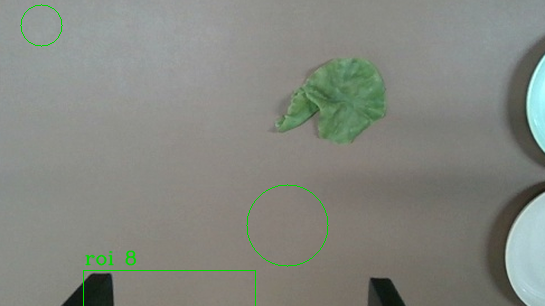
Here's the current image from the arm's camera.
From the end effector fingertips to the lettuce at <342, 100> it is 437 mm.
